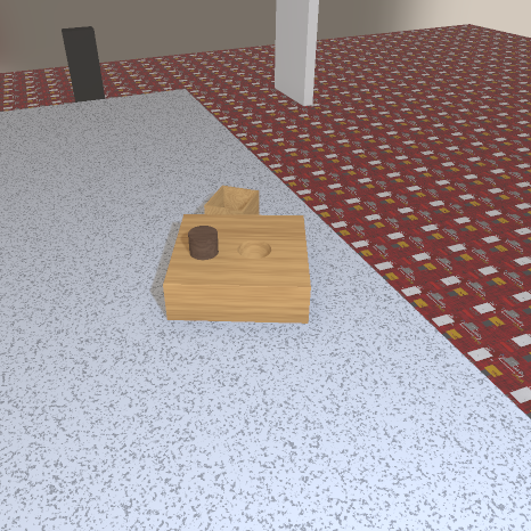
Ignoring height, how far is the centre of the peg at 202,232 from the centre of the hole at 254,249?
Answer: Approximately 7.0 centimetres
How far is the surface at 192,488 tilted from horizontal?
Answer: Approximately 0°
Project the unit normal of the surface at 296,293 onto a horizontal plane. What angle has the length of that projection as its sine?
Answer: Approximately 89°
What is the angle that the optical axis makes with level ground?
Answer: Approximately 35°
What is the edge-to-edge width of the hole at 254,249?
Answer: Approximately 4.7 centimetres
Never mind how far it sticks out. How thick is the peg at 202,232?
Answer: Approximately 4.0 centimetres
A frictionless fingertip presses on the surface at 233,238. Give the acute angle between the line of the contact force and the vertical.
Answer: Approximately 0°
